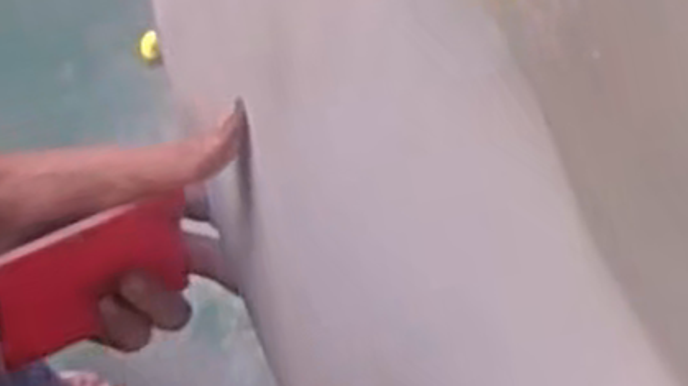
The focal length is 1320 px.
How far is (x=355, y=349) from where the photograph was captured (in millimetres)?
559

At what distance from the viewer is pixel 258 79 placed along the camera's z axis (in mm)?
577

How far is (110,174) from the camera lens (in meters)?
0.57

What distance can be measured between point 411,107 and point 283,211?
0.347 ft

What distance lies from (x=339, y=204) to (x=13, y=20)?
1151 mm

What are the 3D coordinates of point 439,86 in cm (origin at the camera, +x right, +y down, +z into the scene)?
(3.5, -4.0, 48.8)

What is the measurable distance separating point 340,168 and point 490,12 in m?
0.13

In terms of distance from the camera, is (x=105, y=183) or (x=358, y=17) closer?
(x=358, y=17)

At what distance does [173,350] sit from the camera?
1497 mm

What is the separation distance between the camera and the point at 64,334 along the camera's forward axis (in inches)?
23.81

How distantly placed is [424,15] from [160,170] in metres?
0.15

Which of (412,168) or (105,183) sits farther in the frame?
(105,183)

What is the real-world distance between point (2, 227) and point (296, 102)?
5.33 inches

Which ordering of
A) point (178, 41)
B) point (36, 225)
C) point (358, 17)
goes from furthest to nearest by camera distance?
point (178, 41) → point (36, 225) → point (358, 17)

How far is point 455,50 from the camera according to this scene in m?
0.47

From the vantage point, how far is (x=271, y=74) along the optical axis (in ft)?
1.87

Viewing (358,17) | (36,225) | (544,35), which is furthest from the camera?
(36,225)

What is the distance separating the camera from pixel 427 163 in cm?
50.6

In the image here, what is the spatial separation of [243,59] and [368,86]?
0.272 feet

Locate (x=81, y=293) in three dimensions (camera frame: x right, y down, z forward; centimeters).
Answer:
(-11.8, 4.5, 58.9)

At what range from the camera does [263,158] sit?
58.9 cm

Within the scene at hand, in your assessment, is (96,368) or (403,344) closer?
(403,344)

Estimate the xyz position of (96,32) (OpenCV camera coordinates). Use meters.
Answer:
(-0.302, -0.196, 1.604)
